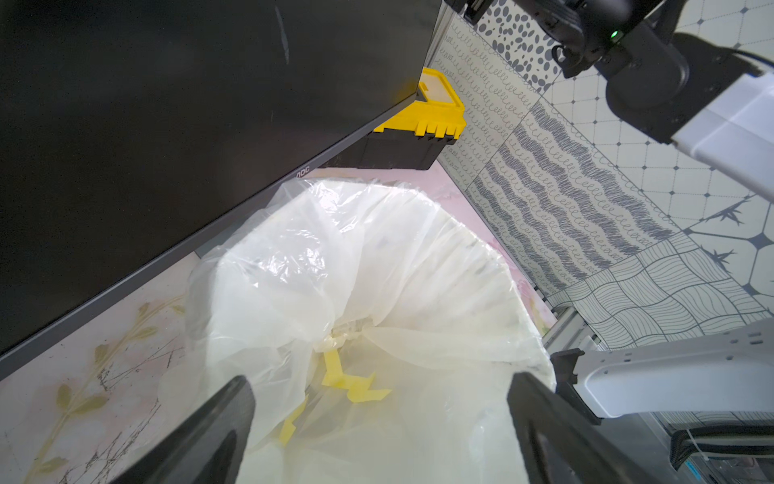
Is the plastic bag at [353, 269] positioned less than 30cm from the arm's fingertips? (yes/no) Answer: yes
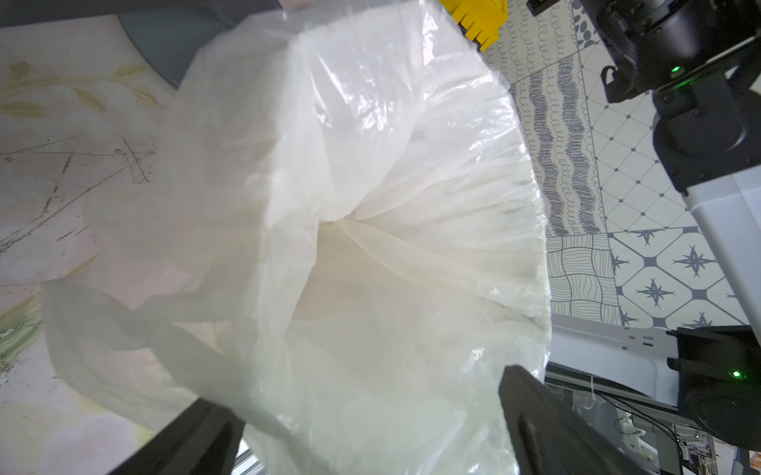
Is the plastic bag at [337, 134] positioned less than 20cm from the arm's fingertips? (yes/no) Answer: yes
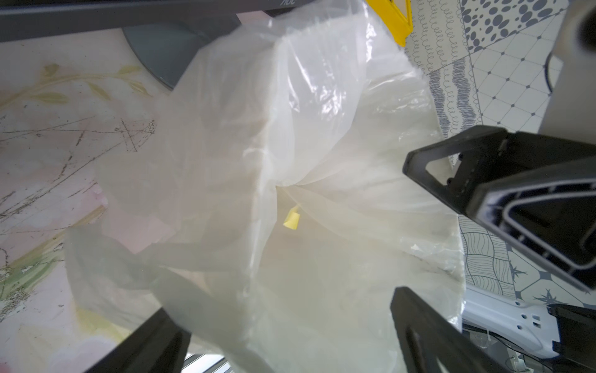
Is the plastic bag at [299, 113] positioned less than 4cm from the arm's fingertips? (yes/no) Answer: no
